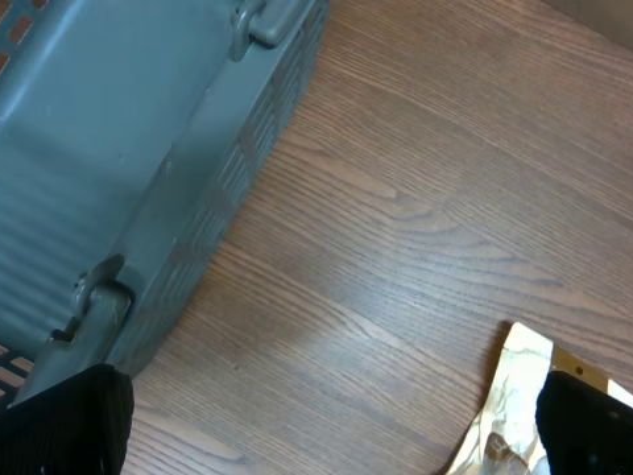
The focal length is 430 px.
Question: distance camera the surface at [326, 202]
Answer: 41.4 centimetres

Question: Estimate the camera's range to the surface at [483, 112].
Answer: 42.7 centimetres

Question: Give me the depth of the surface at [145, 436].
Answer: 39.0 centimetres

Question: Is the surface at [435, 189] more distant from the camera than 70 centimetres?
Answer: no

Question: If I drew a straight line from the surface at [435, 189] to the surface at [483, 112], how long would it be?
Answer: 9.4 centimetres

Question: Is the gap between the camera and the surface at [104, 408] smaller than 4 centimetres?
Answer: no

